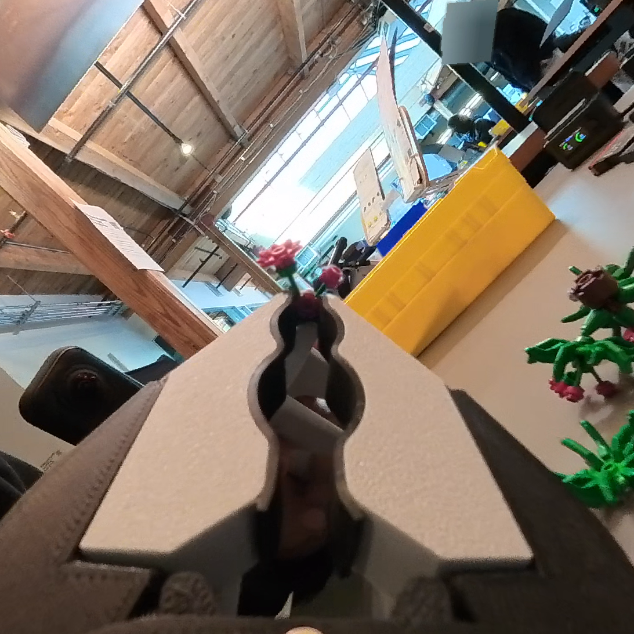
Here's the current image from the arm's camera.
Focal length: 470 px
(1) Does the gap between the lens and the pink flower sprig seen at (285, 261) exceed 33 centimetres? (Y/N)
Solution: N.
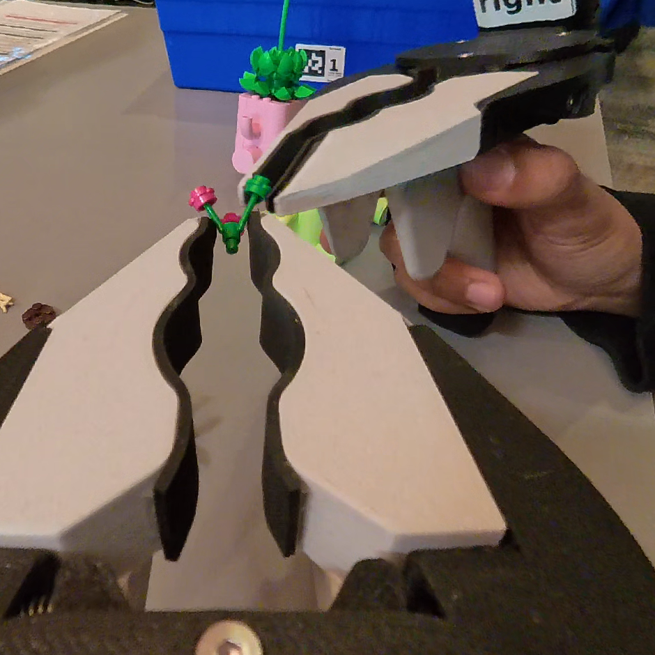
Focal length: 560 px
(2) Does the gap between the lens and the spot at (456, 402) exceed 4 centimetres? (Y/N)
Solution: Y.
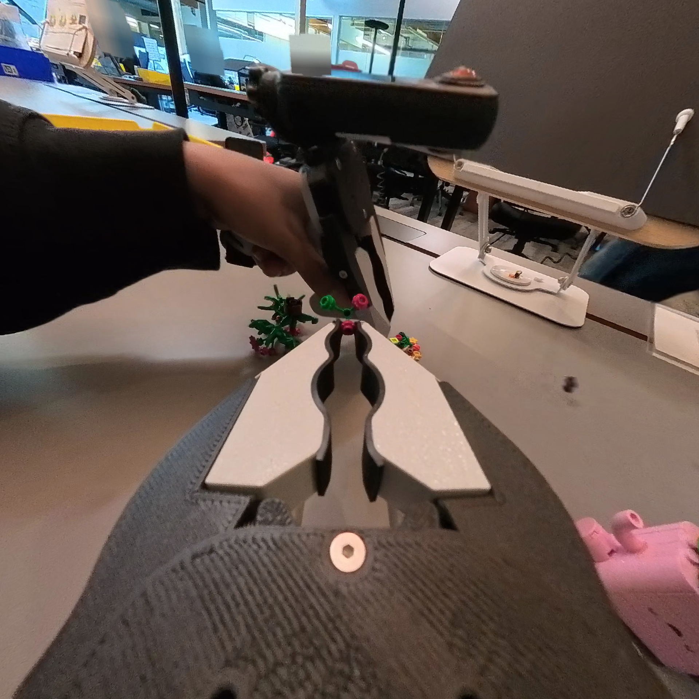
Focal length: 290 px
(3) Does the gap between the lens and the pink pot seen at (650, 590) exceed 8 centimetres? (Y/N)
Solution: Y.
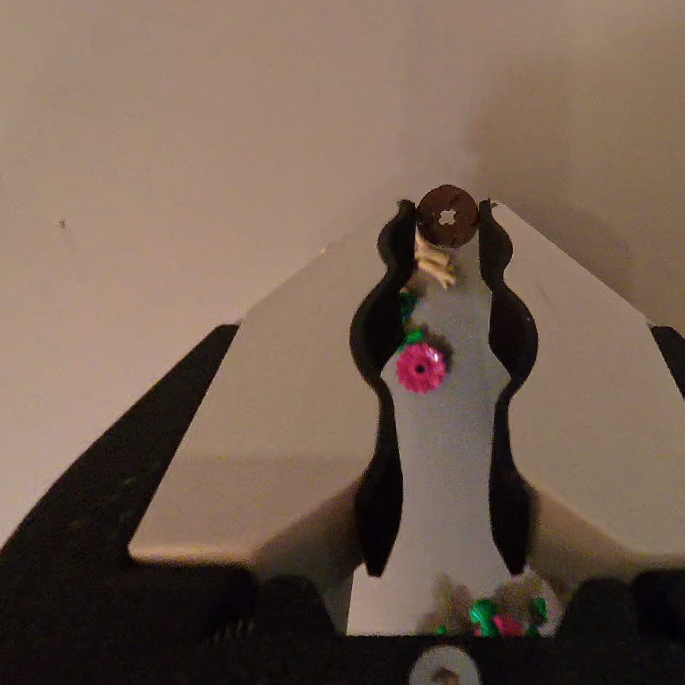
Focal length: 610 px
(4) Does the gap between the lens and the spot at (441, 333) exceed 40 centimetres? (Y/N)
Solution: N.
